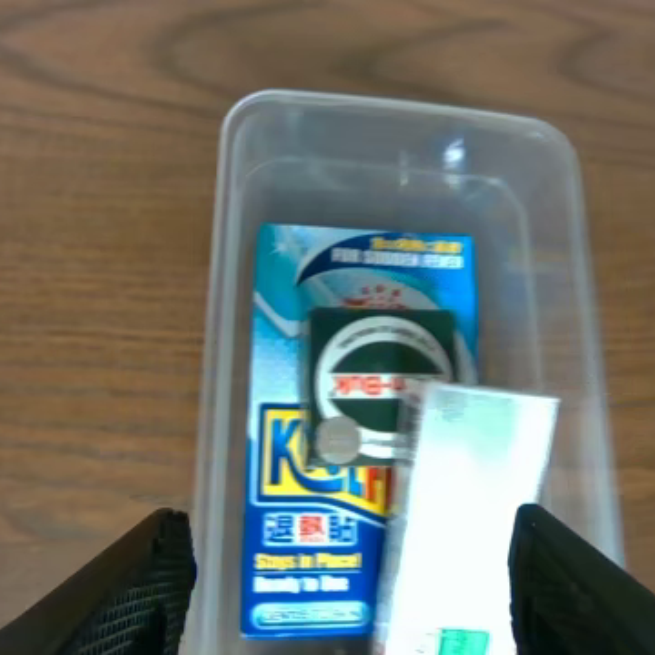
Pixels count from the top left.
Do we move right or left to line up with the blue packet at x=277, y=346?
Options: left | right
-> left
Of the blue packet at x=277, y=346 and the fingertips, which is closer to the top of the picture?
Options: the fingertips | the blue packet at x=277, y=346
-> the blue packet at x=277, y=346
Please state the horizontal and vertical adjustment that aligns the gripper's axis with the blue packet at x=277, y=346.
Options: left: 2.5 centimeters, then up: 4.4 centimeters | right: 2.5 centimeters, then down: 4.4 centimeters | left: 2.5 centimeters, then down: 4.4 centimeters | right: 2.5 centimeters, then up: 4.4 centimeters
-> left: 2.5 centimeters, then down: 4.4 centimeters
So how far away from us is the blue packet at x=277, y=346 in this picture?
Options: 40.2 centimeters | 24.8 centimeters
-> 24.8 centimeters
